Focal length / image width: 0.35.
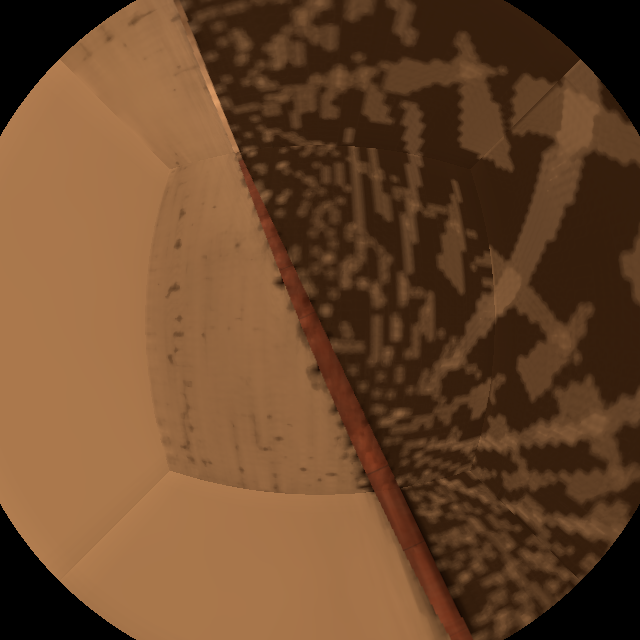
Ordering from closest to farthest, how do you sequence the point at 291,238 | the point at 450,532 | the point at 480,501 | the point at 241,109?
1. the point at 480,501
2. the point at 450,532
3. the point at 241,109
4. the point at 291,238

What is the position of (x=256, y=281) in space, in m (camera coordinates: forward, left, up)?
(0.242, 0.072, 0.044)

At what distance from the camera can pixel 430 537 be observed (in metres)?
0.233

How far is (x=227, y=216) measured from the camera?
0.698ft

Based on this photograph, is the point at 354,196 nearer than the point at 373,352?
Yes

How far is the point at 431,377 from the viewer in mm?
74

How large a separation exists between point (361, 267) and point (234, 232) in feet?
0.590

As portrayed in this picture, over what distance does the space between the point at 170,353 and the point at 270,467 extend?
2.23 inches

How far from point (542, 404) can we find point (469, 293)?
28 millimetres

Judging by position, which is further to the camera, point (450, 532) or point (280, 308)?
point (280, 308)

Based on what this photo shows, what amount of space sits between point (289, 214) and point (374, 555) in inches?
15.96

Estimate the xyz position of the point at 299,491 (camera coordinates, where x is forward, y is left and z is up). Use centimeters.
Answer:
(8.1, 0.9, -7.9)

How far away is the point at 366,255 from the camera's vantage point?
89mm

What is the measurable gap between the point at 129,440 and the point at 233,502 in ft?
0.106

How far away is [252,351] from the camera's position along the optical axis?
123mm

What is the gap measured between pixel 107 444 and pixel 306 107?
0.116 meters

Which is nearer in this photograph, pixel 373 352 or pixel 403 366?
pixel 403 366

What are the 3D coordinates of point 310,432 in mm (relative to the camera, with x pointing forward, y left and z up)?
(166, 8, -92)

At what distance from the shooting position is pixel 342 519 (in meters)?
0.110

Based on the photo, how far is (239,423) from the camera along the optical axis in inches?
2.70

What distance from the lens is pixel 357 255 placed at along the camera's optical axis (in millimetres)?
100

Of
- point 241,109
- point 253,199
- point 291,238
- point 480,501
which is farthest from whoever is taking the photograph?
point 253,199

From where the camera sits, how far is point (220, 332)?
0.293ft
